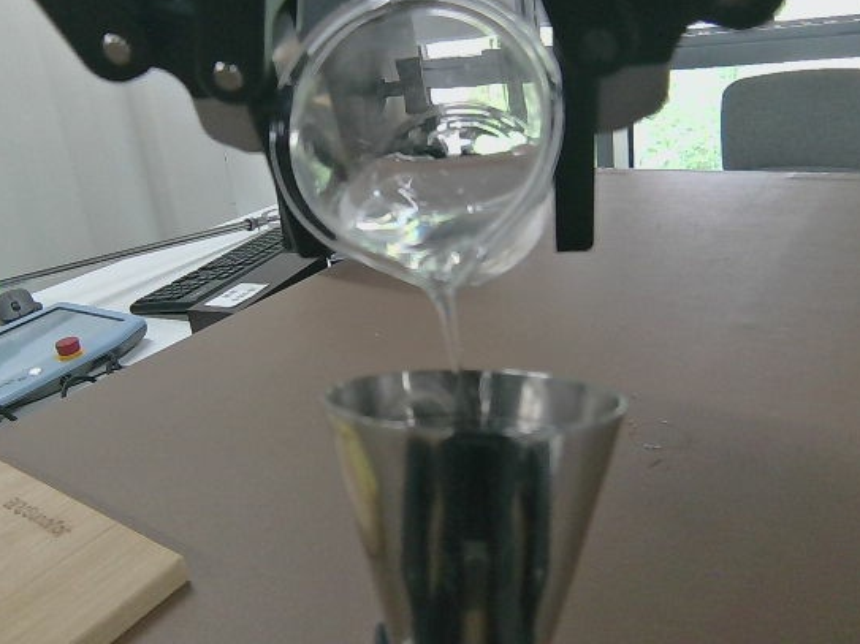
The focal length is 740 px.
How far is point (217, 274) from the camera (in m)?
1.205
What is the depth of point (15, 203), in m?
2.552
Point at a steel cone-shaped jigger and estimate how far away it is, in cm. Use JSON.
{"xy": [475, 469], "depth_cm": 9.8}
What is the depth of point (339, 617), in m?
0.379
